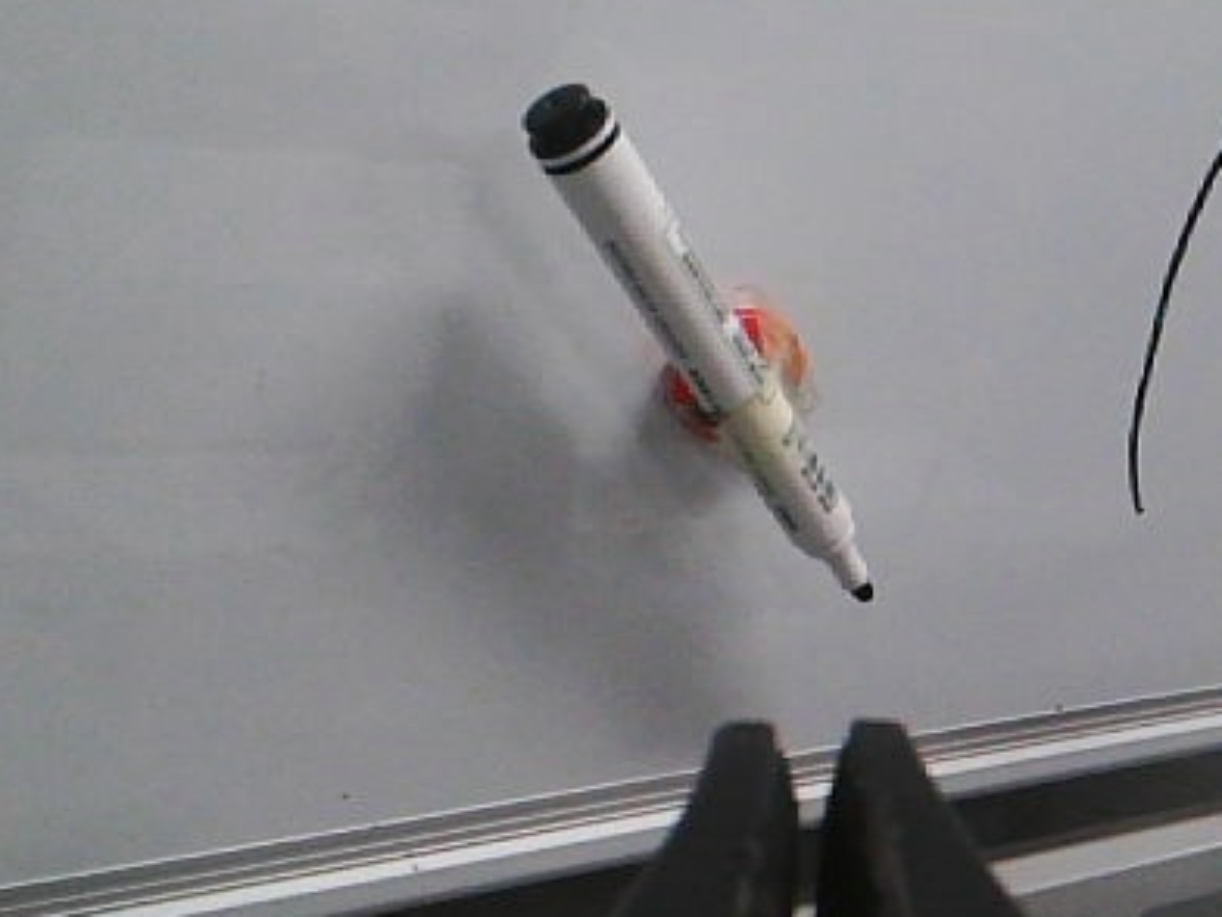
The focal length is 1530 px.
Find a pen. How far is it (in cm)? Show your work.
Position in the image: (578, 138)
Endpoints: (676, 367), (741, 324)
Apparent size = √((741 - 676)² + (367 - 324)²) = 78 px
Physical size ≈ 1.4 cm
Depth = focal length · physical size / apparent size = 1530 · 1.4 / 78 = 27.5 cm
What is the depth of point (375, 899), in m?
0.31
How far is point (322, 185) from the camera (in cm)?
25.9
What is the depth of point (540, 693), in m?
0.32
